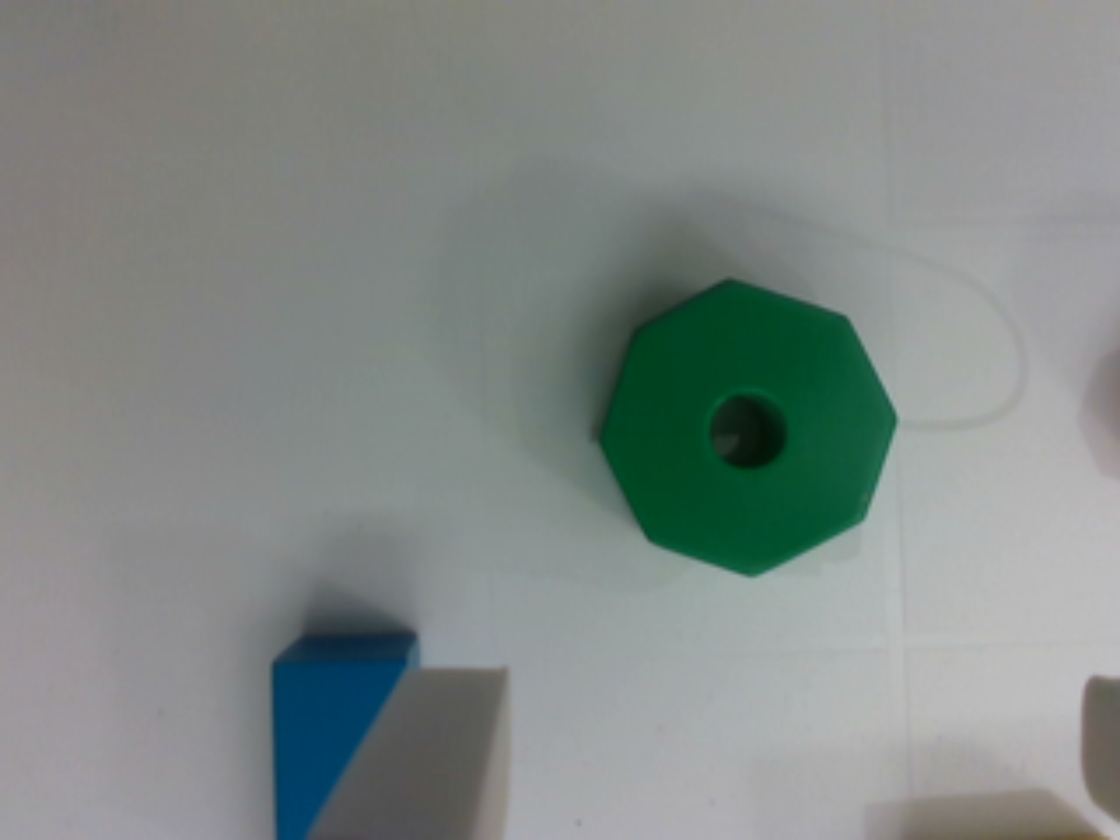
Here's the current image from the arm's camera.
- Suppose a straight sweep across the picture passes the blue block at x=334, y=680 and then the green octagonal block at x=747, y=432. Does it end on the right or left side?
Options: right | left
- right
- Where would you grab the blue block at x=334, y=680, its right or left side, to pull it out toward the nearest side edge of the image?
Options: left | right
- left
- Suppose the green octagonal block at x=747, y=432 gets bumped rightward in the photo. Does that move it toward the centre?
Options: yes | no
- no
